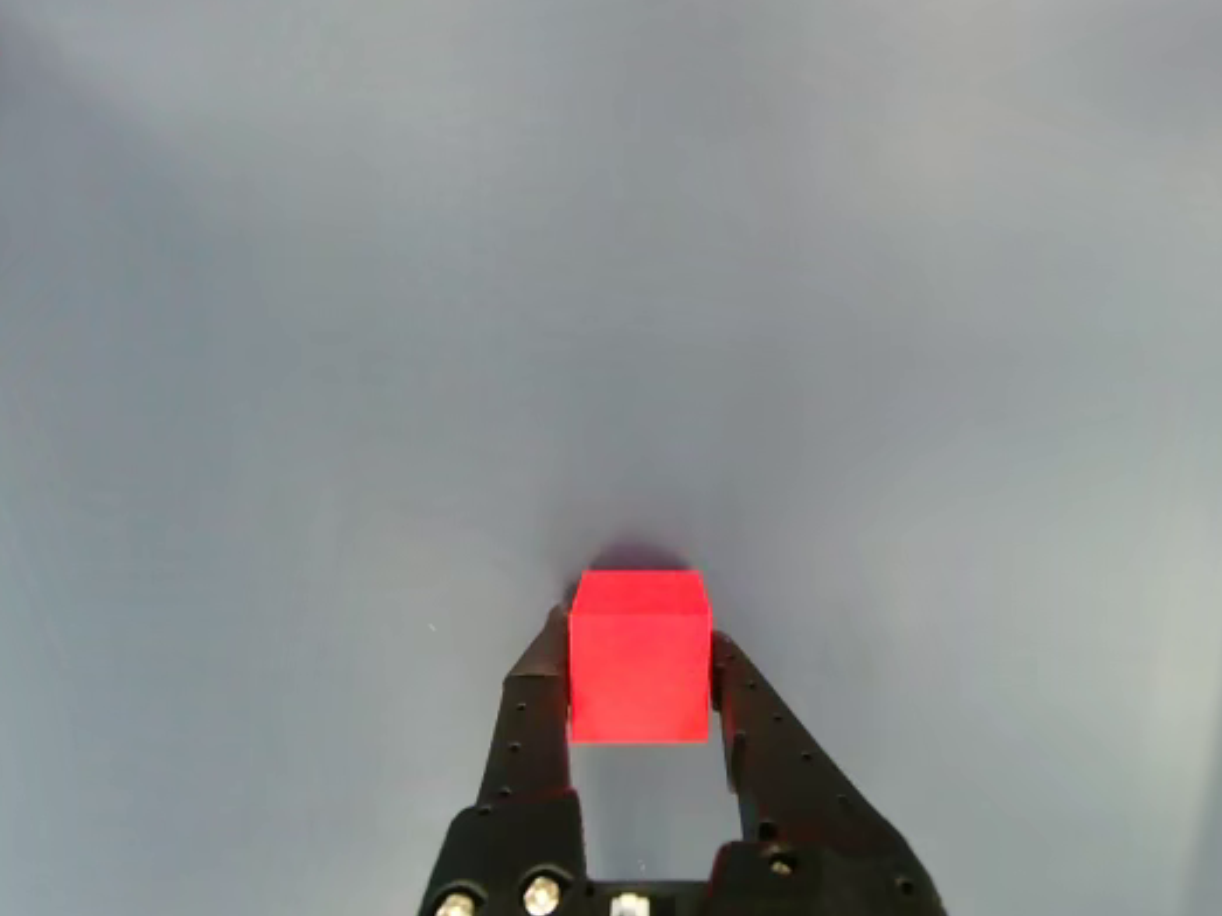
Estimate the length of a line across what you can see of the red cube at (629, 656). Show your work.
True size ≈ 2.9 cm
Edge pixels: (571, 656), (709, 656)
Apparent size = 709 - 571 = 138 px
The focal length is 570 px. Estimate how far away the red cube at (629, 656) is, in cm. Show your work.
Depth = focal length · true size / apparent size = 570 · 2.9 / 138 = 12.0 cm
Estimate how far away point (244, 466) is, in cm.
14.7
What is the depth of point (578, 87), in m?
0.140
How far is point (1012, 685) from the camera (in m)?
0.158
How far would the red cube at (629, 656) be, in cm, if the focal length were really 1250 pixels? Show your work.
Depth = focal length · true size / apparent size = 1250 · 2.9 / 138 = 26.3 cm
